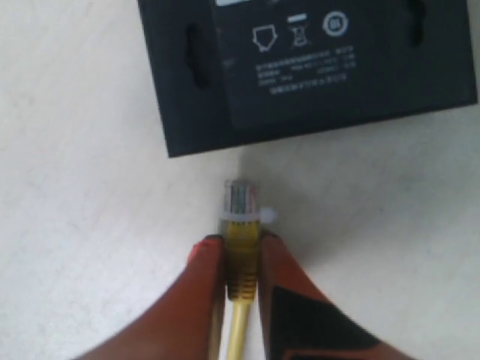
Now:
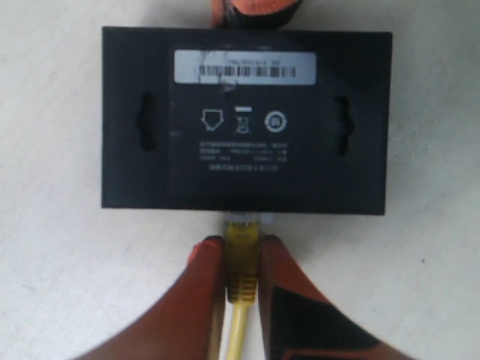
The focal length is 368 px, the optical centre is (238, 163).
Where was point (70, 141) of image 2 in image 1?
[109, 74]
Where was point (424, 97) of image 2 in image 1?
out of view
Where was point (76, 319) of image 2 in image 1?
[120, 255]
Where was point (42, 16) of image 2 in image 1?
out of view
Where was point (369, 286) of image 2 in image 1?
[426, 228]
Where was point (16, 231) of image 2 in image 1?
[60, 167]
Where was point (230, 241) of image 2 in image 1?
moved
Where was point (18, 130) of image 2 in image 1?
[57, 63]
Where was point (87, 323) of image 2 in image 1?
[131, 259]
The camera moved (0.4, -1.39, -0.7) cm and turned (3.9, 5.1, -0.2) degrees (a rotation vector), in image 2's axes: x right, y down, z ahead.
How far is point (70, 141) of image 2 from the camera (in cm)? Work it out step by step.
Same point in image 1: (109, 74)
Lens distortion: small
Corrected for the turn = (109, 74) rotated by (-3.9, -5.1, 0.2) degrees = (73, 97)
Shift in y = 97 − 141 = -44 px
Pixels from centre = 97 − 163 = -66 px
Depth = (focal length × move down − pixels from centre × move ahead) ÷ shift = (368 × (-1.39) − (-66) × (-0.7)) ÷ (-44) = (-511.52 − 46.2) ÷ (-44) = -557.72 ÷ (-44) = 12.7 cm
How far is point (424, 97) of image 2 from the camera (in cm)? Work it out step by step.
Same point in image 1: out of view, so can't triangulate
Depth ≈ 12.9 cm
